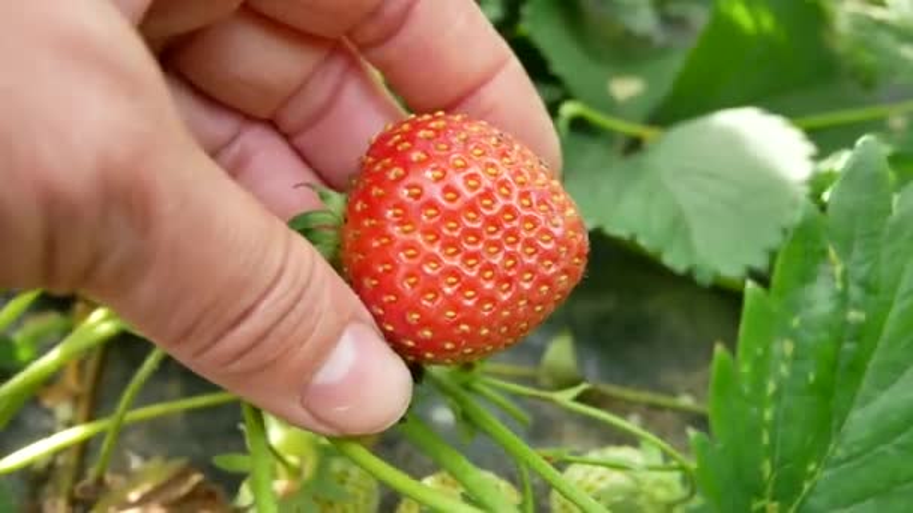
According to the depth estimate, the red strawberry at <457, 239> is 294 mm from the camera.
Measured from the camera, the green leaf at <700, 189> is 407 mm away.
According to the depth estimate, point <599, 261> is 446 mm from the camera.
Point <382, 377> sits 295 mm from the camera.
